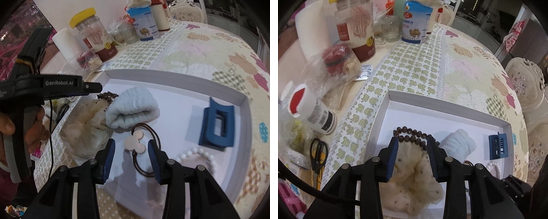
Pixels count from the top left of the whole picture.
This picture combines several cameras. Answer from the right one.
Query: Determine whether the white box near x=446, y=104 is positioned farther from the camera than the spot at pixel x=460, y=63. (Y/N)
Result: N
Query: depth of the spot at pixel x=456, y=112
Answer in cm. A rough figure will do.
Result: Roughly 20 centimeters
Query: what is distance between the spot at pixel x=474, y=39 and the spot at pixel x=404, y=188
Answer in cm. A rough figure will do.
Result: Roughly 91 centimeters
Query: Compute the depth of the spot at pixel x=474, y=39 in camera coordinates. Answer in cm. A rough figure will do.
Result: Roughly 53 centimeters
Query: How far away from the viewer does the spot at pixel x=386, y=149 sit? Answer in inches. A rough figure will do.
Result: Roughly 4 inches
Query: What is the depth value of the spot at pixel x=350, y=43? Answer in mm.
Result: Roughly 183 millimeters
